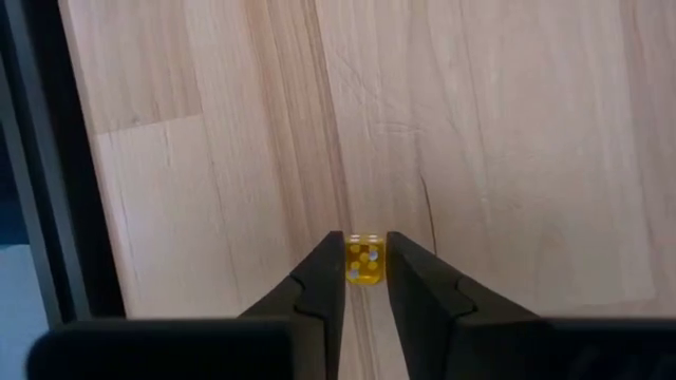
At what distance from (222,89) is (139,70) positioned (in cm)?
3.2

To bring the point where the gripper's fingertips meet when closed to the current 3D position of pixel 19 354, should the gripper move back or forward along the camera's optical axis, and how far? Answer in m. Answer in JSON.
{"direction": "forward", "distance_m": 0.020}

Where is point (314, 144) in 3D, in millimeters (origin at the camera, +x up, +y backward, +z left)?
(15, -115, 7)

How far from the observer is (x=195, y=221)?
0.122 meters

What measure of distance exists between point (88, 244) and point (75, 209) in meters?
0.014

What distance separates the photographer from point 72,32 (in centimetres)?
12.3

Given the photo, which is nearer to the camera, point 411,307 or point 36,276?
point 411,307

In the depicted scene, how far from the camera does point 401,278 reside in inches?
3.44

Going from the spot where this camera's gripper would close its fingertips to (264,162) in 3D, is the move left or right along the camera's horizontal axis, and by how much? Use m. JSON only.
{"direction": "left", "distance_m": 0.035}

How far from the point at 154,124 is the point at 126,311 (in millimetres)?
71

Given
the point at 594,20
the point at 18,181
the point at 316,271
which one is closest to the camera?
the point at 316,271

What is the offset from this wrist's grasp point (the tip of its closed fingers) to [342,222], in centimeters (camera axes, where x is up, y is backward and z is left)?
(0.8, -0.7, 0.8)

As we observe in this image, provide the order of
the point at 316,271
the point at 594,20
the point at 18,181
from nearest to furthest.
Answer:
the point at 316,271, the point at 594,20, the point at 18,181

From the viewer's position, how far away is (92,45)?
122 millimetres

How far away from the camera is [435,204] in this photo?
0.369ft

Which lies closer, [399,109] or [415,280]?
[415,280]

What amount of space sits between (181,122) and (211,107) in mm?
13

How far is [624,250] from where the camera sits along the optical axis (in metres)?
0.107

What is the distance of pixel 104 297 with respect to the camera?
128 mm

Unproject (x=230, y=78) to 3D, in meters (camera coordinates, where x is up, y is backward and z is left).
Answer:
(0.038, -0.117, 0.036)

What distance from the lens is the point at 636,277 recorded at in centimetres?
10.7

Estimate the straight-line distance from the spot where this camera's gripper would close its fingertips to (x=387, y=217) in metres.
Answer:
0.013

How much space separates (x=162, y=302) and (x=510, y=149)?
132 millimetres

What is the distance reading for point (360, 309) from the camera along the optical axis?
0.114 meters

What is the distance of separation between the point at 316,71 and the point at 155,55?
0.058 m

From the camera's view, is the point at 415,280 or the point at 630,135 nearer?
the point at 415,280

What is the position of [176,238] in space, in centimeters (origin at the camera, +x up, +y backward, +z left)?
(-1.7, -12.3, 5.7)
